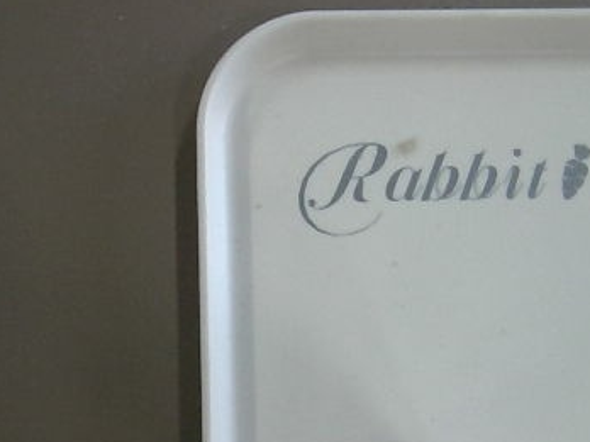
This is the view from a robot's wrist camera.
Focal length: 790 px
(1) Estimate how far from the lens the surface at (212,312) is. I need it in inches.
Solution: 8.7
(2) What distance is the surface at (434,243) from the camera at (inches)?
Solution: 9.3
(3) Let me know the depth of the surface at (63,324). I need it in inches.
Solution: 8.7
